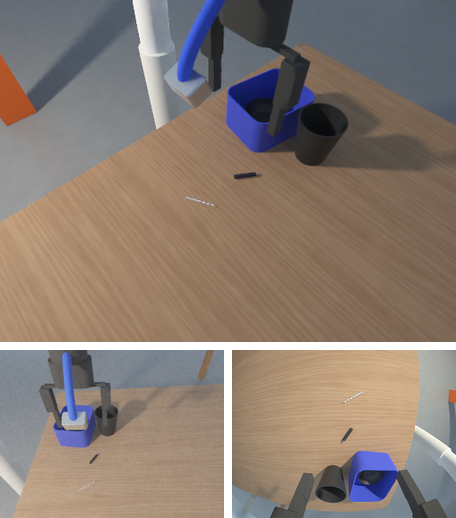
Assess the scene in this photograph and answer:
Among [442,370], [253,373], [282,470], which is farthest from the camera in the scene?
[442,370]

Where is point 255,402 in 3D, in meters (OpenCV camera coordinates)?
(-0.280, -0.098, 0.245)

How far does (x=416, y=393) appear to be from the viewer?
237 mm

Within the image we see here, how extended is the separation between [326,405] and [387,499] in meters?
0.49

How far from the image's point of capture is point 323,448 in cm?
30.3

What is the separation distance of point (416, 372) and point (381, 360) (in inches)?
4.26

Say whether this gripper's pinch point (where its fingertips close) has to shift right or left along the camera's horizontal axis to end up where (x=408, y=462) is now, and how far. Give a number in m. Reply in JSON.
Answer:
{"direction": "right", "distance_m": 0.804}

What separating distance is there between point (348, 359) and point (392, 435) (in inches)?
9.24

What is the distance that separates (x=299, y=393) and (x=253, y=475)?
1.570ft

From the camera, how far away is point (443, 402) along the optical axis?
83.7cm

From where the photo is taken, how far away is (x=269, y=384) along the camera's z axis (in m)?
0.23

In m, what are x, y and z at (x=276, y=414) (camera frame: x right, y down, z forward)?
(-0.193, -0.056, 0.262)

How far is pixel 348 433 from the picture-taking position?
276 mm

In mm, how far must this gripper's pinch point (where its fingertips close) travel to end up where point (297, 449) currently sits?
246

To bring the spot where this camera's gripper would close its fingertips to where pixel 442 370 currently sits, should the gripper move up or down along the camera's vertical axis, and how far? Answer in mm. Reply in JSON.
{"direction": "up", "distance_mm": 775}

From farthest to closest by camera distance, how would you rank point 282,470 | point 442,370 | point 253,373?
1. point 442,370
2. point 282,470
3. point 253,373

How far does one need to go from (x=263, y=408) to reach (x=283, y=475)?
0.26 meters

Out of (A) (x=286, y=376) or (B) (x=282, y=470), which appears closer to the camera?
(A) (x=286, y=376)

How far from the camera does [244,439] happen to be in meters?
0.29

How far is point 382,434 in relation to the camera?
0.29 meters

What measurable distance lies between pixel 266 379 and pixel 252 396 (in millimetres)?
79

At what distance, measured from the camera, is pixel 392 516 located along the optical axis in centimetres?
180.9

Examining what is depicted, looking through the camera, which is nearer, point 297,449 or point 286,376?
point 286,376

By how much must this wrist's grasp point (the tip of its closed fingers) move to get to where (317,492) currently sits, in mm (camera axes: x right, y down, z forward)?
(-88, 112, 146)

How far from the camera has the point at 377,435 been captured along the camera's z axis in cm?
28.8

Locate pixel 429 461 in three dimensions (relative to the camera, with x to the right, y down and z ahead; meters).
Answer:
(1.245, 0.393, 1.159)

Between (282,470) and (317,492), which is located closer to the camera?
(317,492)
